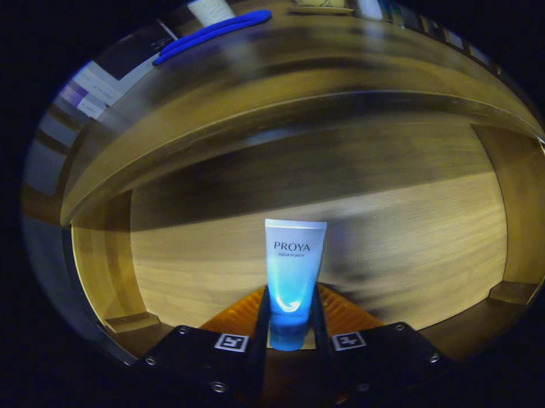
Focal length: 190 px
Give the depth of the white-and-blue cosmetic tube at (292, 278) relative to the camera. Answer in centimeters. 11.0 cm
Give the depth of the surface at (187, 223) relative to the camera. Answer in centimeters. 18.7 cm
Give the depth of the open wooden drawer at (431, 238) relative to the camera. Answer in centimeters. 11.6 cm
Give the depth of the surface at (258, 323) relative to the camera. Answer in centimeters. 8.5 cm
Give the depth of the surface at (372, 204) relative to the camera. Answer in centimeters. 13.9 cm
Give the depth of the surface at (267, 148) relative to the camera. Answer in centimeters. 17.7 cm
